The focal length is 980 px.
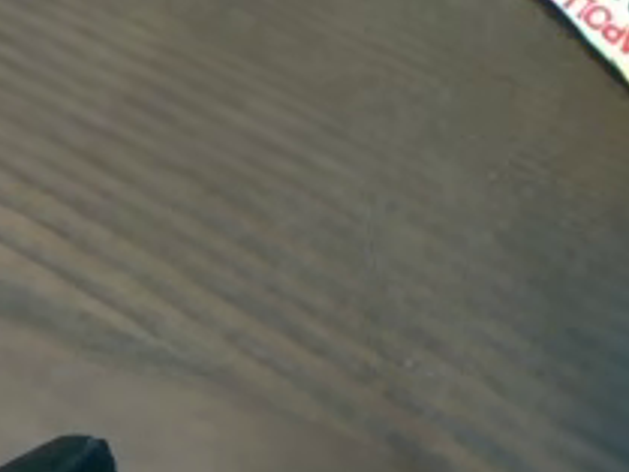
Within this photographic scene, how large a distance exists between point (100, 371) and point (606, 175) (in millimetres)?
124

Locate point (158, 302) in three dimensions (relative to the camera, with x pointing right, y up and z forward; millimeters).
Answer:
(-32, -14, 229)

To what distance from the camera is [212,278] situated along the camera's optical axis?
0.231 metres

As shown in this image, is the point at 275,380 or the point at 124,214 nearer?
the point at 275,380

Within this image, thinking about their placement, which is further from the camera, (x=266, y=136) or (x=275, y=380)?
(x=266, y=136)

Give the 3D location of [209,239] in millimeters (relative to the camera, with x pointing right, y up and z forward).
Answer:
(-22, 0, 237)

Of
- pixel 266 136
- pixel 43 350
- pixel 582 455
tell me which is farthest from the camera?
pixel 266 136

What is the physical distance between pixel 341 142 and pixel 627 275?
0.078 meters

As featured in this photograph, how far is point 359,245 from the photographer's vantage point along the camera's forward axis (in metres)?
0.233

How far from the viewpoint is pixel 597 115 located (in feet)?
0.817

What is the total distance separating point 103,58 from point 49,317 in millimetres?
72

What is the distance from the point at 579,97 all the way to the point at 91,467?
185 mm

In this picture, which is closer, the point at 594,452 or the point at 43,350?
the point at 594,452

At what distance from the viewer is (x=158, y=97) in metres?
0.258

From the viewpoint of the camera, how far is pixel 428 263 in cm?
23.0

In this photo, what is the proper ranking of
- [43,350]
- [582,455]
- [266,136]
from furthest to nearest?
[266,136] > [43,350] > [582,455]

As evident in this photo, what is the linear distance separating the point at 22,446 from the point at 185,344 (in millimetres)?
35

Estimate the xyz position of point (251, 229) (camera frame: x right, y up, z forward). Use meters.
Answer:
(-0.013, 0.002, 0.237)

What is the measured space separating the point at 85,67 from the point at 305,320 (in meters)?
0.091

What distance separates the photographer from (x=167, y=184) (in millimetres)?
244

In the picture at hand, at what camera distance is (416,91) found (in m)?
0.256

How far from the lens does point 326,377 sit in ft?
0.713

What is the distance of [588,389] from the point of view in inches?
8.32
